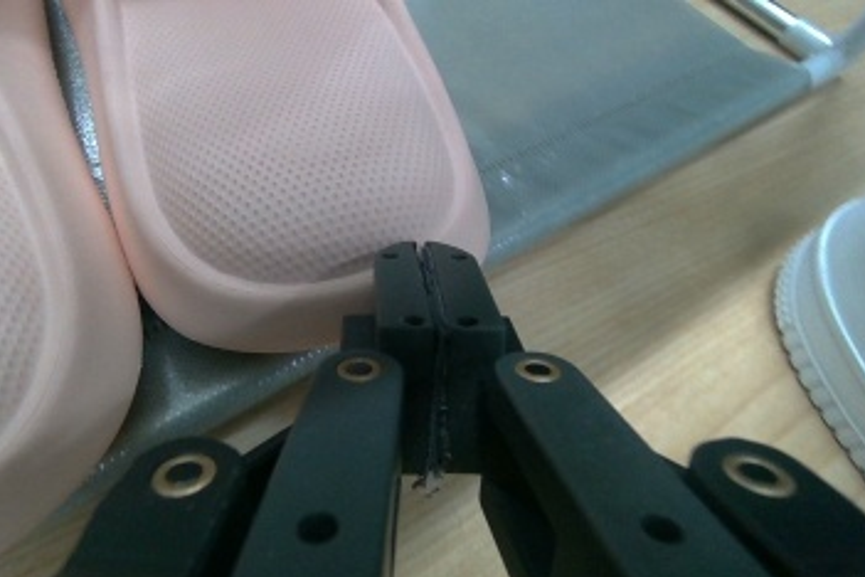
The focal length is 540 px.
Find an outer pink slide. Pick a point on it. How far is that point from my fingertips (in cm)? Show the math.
Where the fingertips would meet: at (432, 305), depth ≈ 11.2 cm
Outer pink slide: at (287, 159), depth ≈ 11.8 cm
Forward = object depth - fingertip depth = 11.8 - 11.2 = 0.6 cm
Right of the fingertips ≈ -3.1 cm
Down from the fingertips ≈ -3.2 cm
Distance = √(forward² + right² + down²) = √(0.6² + (-3.1)² + (-3.2)²) = 4.5 cm
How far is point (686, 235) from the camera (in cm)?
16.7
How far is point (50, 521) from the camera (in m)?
0.105
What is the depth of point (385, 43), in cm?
13.8
